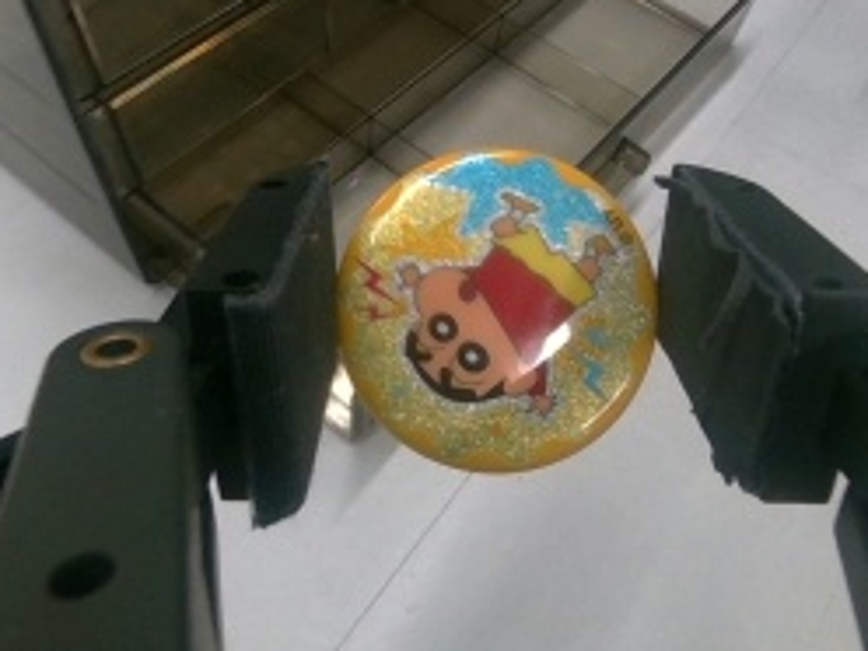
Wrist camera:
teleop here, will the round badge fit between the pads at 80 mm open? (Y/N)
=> Y
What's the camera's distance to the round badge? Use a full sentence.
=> Looking through the camera, the round badge is about 93 mm away.
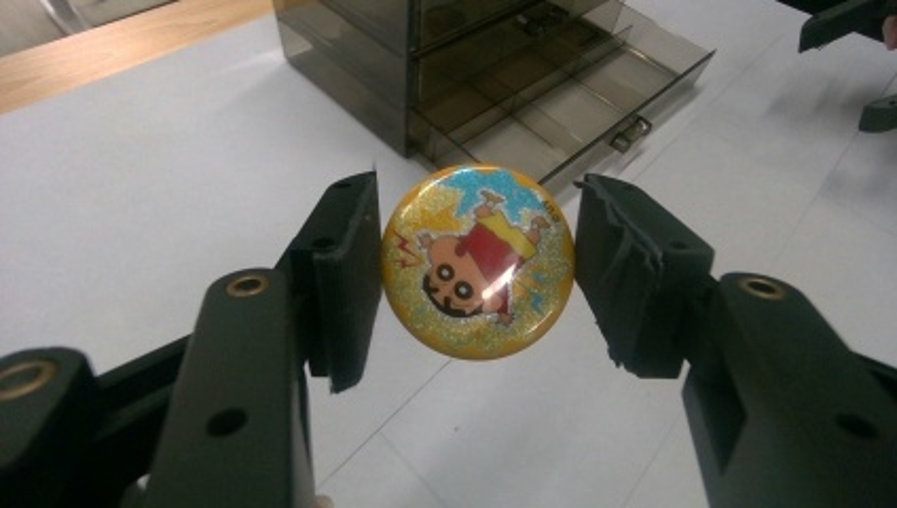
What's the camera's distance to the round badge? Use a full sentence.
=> Looking through the camera, the round badge is about 93 mm away.
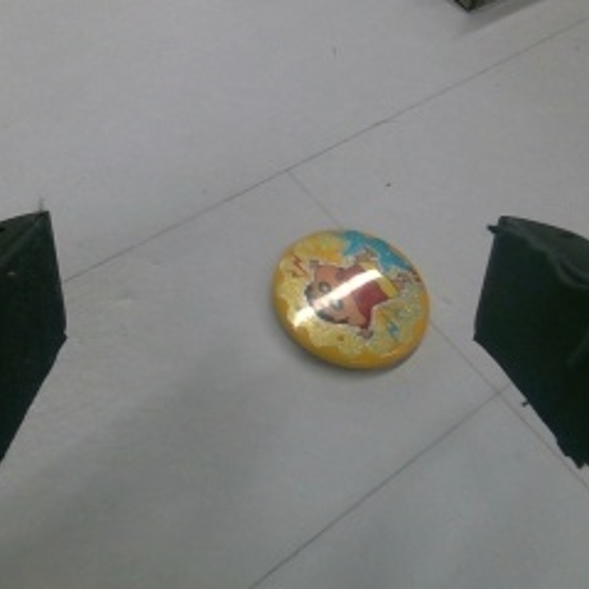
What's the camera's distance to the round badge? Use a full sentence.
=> Looking through the camera, the round badge is about 146 mm away.
